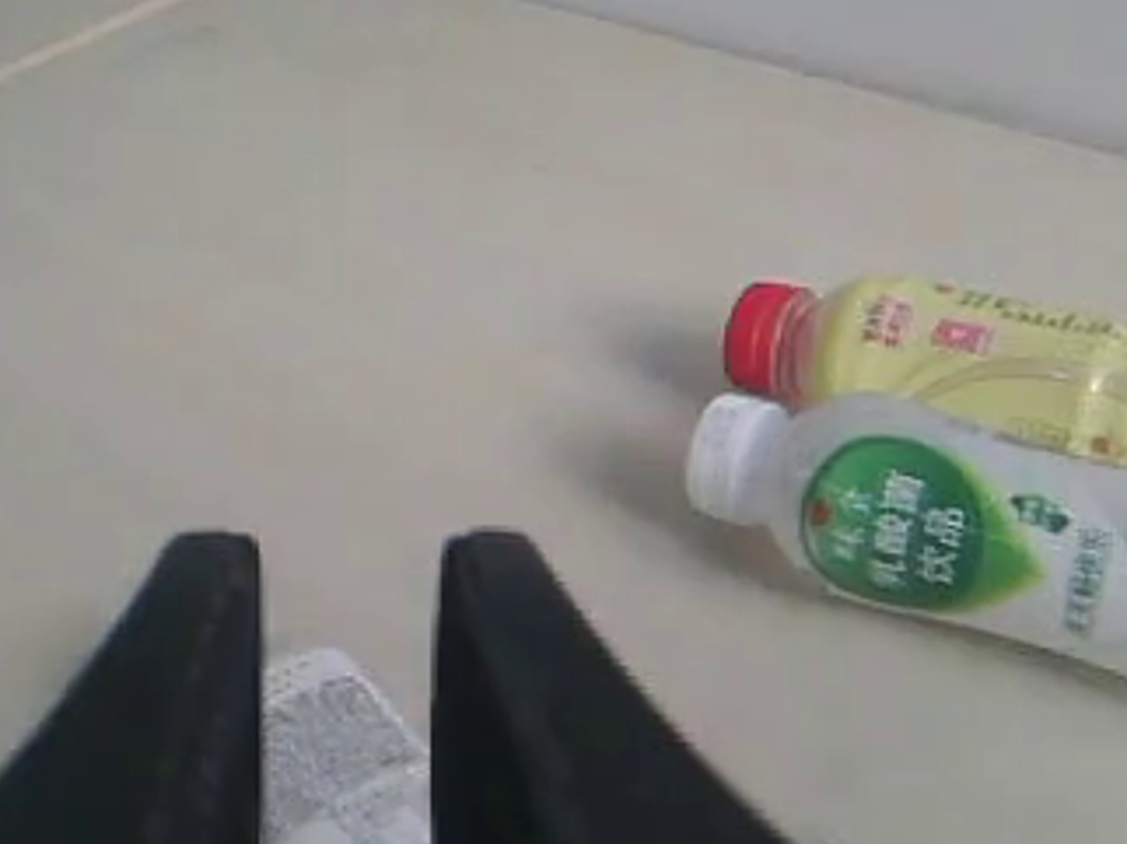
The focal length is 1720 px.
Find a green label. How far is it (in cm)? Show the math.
Position in the image: (901, 527)
Edges: (899, 606), (949, 457)
Size in the image = √((949 - 899)² + (606 - 457)²) = 157 px
True size ≈ 4.8 cm
Depth = focal length × true size / size in the image = 1720 × 4.8 / 157 = 52.6 cm
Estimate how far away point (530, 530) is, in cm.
60.9
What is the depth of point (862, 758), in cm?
50.1
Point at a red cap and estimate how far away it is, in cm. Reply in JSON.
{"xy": [761, 313], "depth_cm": 62.5}
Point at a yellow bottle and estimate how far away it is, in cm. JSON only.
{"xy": [1072, 383], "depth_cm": 54.5}
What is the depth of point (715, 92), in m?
0.886
